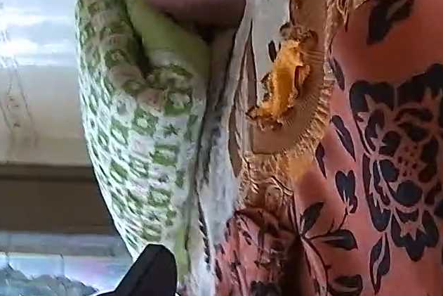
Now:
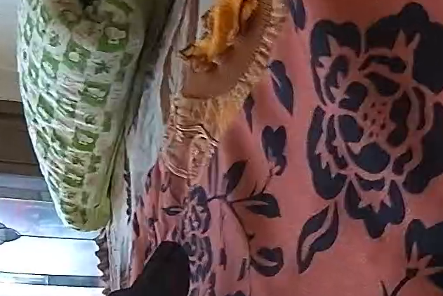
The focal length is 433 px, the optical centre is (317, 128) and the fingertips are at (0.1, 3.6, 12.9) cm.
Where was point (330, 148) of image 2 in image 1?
[377, 188]
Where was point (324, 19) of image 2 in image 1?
[359, 80]
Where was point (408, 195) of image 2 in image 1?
[440, 220]
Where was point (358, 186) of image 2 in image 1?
[398, 218]
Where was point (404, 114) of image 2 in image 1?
[433, 155]
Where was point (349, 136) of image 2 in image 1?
[388, 177]
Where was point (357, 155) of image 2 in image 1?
[395, 192]
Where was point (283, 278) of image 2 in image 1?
out of view
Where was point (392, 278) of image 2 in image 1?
[436, 292]
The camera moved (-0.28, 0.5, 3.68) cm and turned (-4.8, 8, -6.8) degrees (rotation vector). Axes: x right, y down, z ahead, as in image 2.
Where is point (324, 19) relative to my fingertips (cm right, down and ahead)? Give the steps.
Match in image 1: (359, 80)
Lens distortion: too large to triangulate
Estimated depth ~ 16.1 cm
Right of the camera ~ 0.2 cm
Down from the camera ~ -4.2 cm
Offset = (right, down, depth) - fingertips = (0.2, -4.2, 16.1) - (0.1, 3.6, 12.9) = (0.1, -7.8, 3.2) cm
Between the fingers? no
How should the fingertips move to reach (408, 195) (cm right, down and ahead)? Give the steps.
Match in image 1: (440, 220)
Lens distortion: too large to triangulate
Estimated depth ~ 12.8 cm
Right of the camera = (x - centre x) * depth / focal length = (408 - 317) * 12.8 / 433 = 2.7 cm
Down from the camera = (y - centre y) * depth / focal length = (195 - 128) * 12.8 / 433 = 2.0 cm
Offset = (right, down, depth) - fingertips = (2.7, 2.0, 12.8) - (0.1, 3.6, 12.9) = (2.6, -1.6, -0.1) cm
Between the fingers? maybe
